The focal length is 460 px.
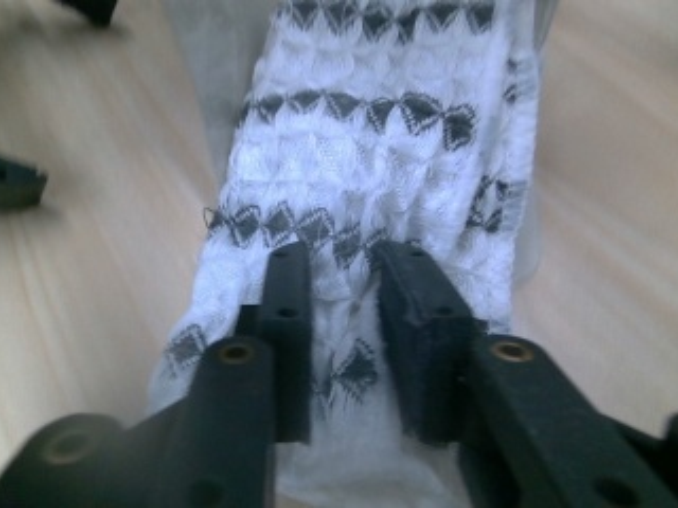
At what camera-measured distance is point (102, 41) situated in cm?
17.5

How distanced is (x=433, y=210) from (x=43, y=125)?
14.5 centimetres

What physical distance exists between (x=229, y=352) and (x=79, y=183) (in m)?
0.113

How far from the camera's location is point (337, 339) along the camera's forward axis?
89mm

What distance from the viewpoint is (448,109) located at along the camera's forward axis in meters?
0.104

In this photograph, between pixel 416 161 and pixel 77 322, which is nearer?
pixel 416 161

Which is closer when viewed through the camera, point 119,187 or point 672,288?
point 672,288

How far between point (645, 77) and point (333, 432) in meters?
0.146

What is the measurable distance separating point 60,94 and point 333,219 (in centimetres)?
13.4

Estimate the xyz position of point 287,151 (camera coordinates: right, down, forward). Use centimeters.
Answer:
(-1.2, -2.4, 10.8)

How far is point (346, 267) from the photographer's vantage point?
0.311 feet

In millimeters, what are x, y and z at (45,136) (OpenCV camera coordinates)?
(-105, -42, 157)

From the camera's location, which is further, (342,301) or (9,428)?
(9,428)

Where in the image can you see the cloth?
(386, 136)

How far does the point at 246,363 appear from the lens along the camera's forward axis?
65 millimetres

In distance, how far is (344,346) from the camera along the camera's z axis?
0.291 feet

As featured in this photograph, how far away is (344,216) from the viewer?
0.323 ft

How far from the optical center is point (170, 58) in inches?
6.64
